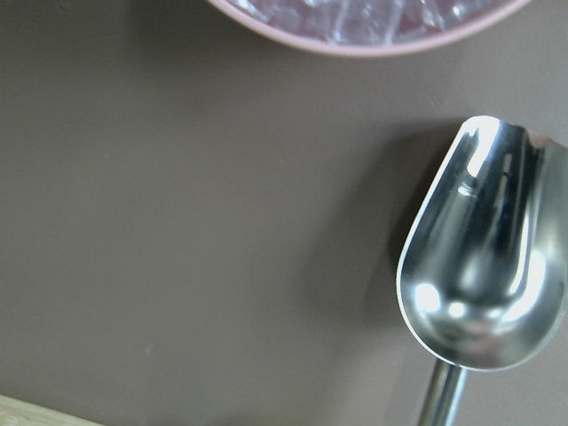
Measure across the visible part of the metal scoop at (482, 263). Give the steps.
Actual size ≈ 15.9 cm
Opposite edges: (482, 116), (482, 370)
Size in pixels = 370 - 116 = 254 px
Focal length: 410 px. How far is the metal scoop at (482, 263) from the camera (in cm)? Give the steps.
Depth = focal length × actual size / size in pixels = 410 × 15.9 / 254 = 25.7 cm
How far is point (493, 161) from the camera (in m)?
0.257
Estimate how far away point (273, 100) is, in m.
0.266
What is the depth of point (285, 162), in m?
0.272
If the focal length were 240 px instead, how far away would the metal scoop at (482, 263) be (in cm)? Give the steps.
Depth = focal length × actual size / size in pixels = 240 × 15.9 / 254 = 15.0 cm
